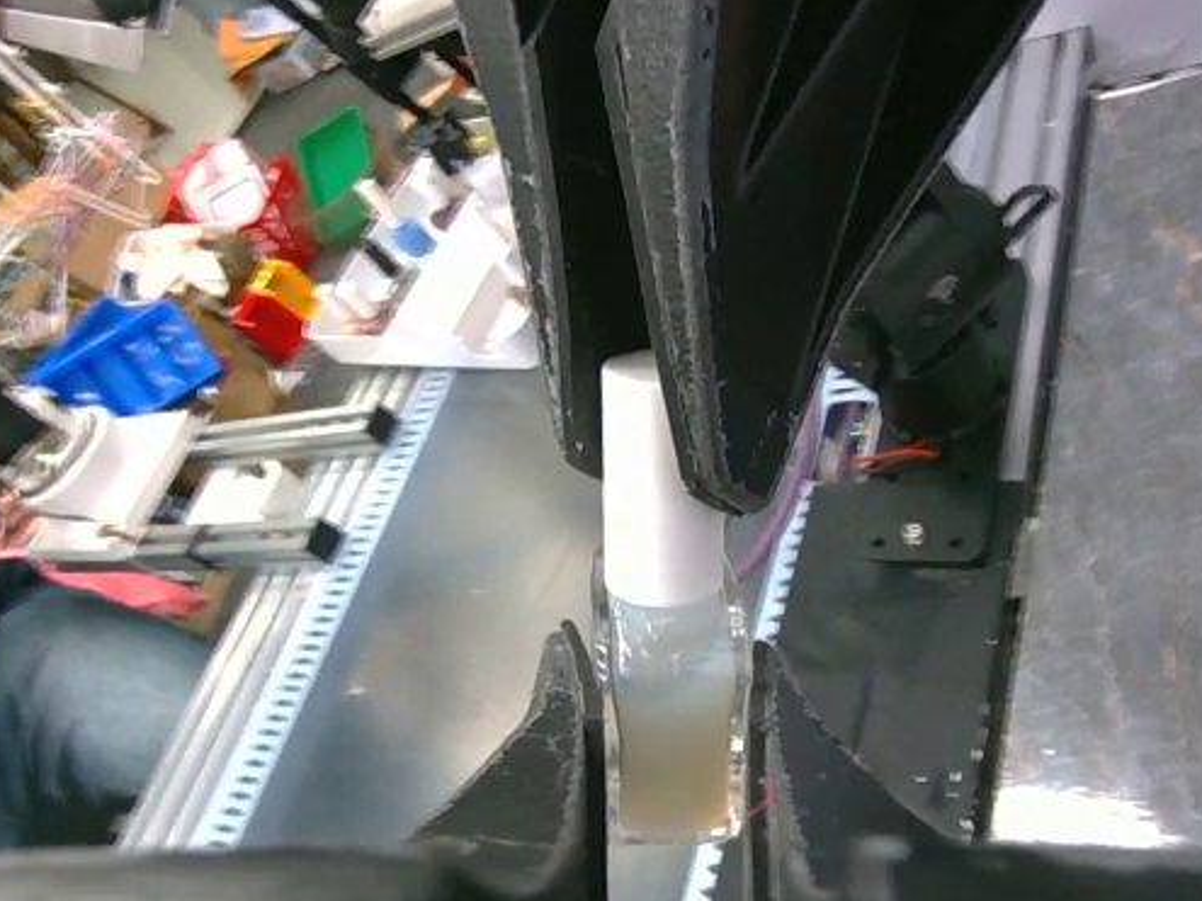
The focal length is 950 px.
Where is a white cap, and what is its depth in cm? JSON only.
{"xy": [664, 540], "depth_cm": 12.0}
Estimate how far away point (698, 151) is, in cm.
9.4
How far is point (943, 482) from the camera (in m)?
0.493
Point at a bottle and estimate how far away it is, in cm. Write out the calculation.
Location: (673, 649)
Opposite edges: (601, 597), (734, 597)
Span in the image = 734 - 601 = 133 px
Actual span ~ 1.8 cm
Distance from the camera = focal length * actual span / span in the image = 950 * 1.8 / 133 = 12.9 cm
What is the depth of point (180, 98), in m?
3.981
